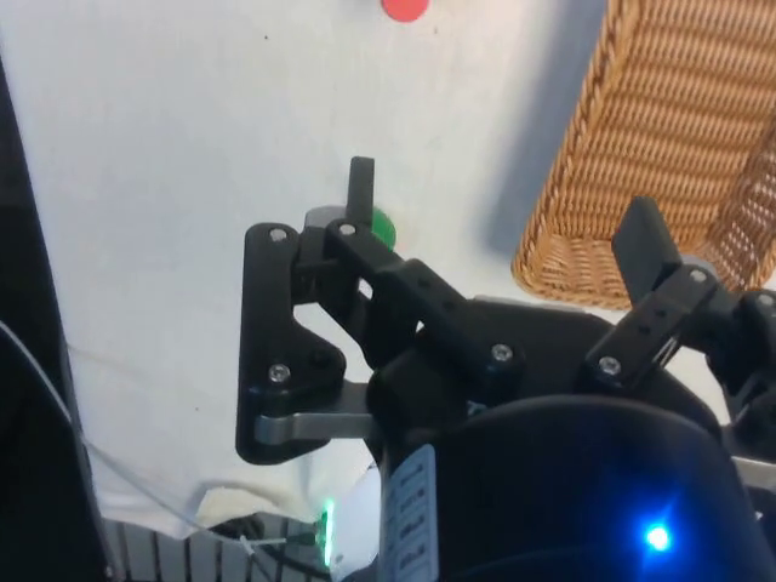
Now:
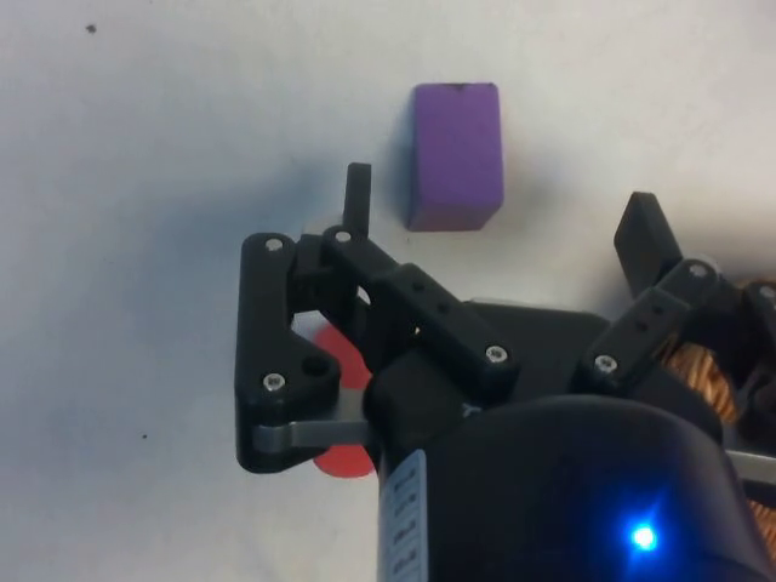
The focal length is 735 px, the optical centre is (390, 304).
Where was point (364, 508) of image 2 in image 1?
[415, 126]
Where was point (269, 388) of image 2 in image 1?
moved
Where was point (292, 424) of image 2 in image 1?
moved
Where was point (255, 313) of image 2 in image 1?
moved
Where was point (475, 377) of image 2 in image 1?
moved
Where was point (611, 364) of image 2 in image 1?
moved
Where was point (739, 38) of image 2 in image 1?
out of view
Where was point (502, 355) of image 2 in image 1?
moved
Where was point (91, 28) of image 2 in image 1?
out of view
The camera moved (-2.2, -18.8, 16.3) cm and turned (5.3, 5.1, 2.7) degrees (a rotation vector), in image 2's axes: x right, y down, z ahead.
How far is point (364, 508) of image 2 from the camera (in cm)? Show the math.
Match in image 1: (415, 126)
Lens distortion: small
With the camera's turn undone = (415, 126) rotated by (-5.3, -5.1, -2.7) degrees = (343, 197)
Disparity in y = 197 - 508 = -311 px
Pixels from centre = 197 - 304 = -107 px
Depth = (focal length * move down - pixels from centre * move ahead) / disparity = (735 * (-18.8) - (-107) * 16.3) / (-311) = (-13818 - (-1744.1)) / (-311) = -12073.9 / (-311) = 38.8 cm
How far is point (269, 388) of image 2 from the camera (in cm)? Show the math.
Match in image 1: it moved, so can't triangulate
Estimated depth ~ 14.0 cm
